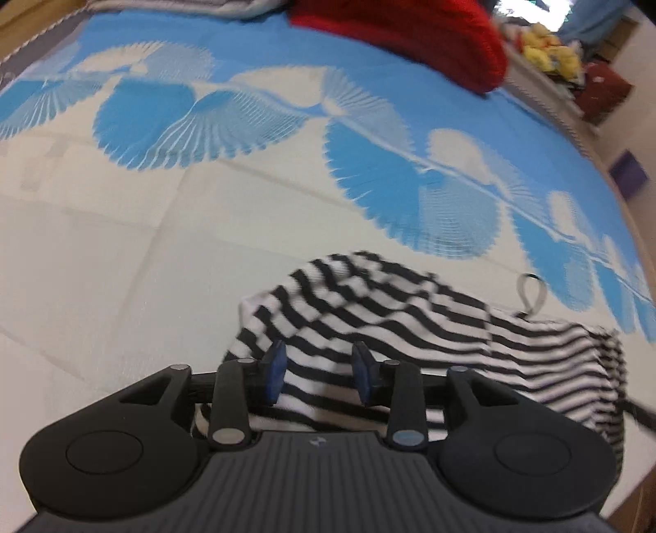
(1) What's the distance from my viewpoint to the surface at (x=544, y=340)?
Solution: 0.246 m
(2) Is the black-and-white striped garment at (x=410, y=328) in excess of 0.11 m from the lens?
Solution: Yes
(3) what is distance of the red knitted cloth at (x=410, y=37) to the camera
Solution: 0.541 m
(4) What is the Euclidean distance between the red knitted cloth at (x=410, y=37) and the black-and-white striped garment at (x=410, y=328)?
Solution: 0.712 m
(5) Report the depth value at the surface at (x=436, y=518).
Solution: 0.036 m
